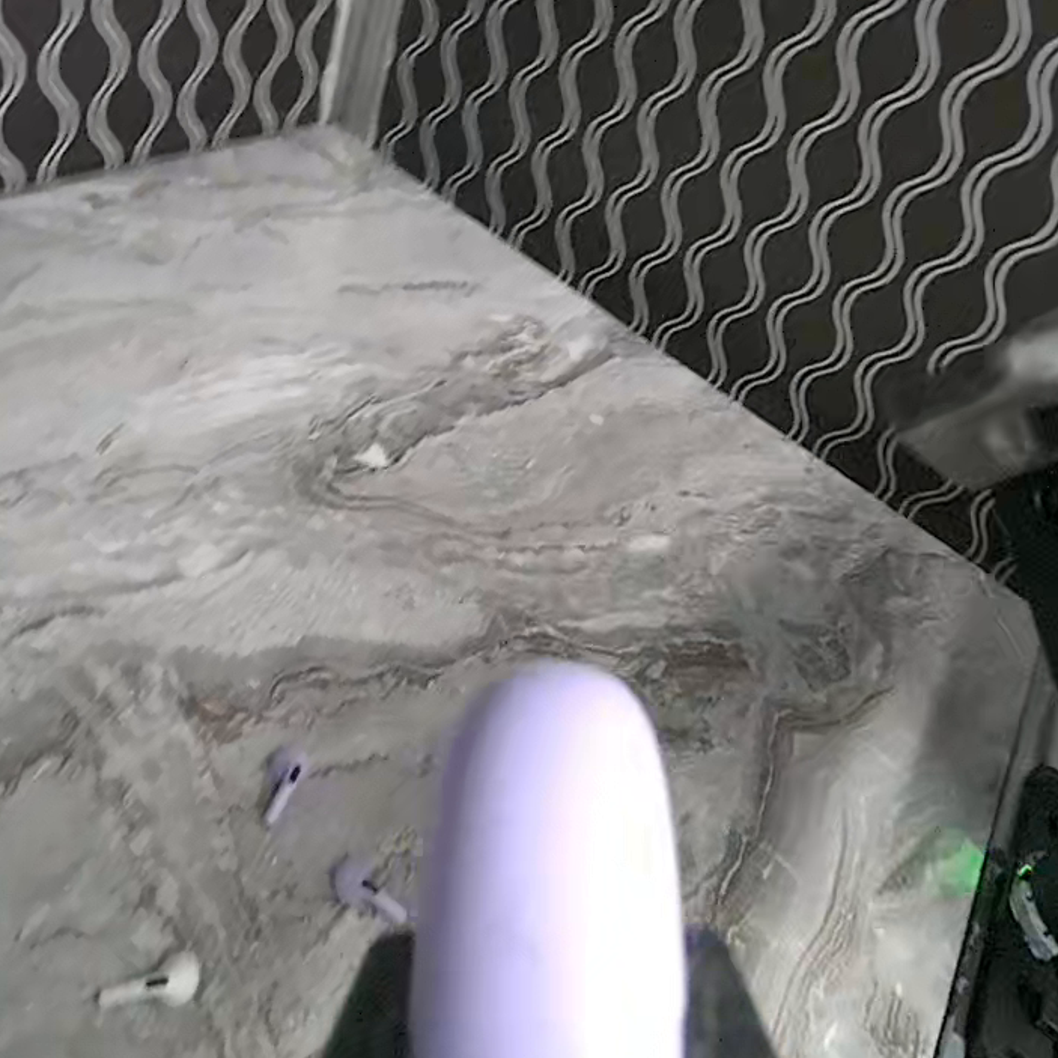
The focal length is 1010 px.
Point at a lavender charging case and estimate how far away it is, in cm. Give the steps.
Location: (550, 981)
Edge pixels: (407, 1020), (687, 1020)
Size in pixels = 687 − 407 = 280 px
Physical size ≈ 2.0 cm
Distance = focal length × physical size ÷ size in pixels = 1010 × 2.0 ÷ 280 = 7.2 cm
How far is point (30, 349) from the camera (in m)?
0.577
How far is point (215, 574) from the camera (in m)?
0.507
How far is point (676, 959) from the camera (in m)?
0.075
